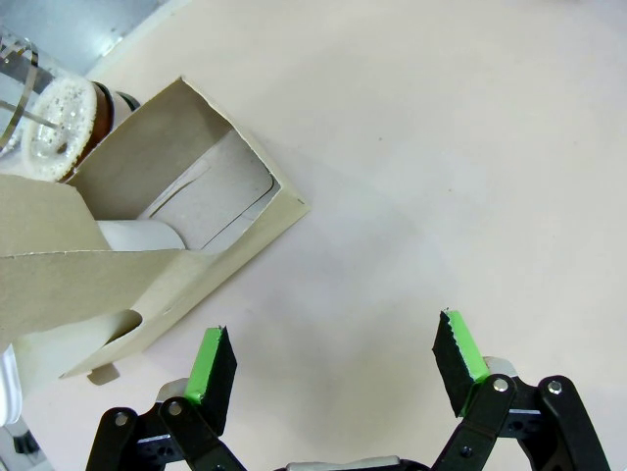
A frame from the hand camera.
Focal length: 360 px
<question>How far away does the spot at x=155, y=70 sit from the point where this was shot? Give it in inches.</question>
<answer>10.4 in</answer>
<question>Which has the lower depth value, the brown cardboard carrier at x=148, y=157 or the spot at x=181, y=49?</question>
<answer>the brown cardboard carrier at x=148, y=157</answer>
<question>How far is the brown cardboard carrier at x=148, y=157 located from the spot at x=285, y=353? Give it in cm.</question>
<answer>15.9 cm</answer>
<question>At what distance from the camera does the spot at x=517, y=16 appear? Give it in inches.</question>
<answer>8.8 in</answer>
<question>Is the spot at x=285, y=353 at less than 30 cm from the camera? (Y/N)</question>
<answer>Y</answer>
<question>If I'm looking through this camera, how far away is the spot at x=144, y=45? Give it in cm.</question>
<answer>27.0 cm</answer>
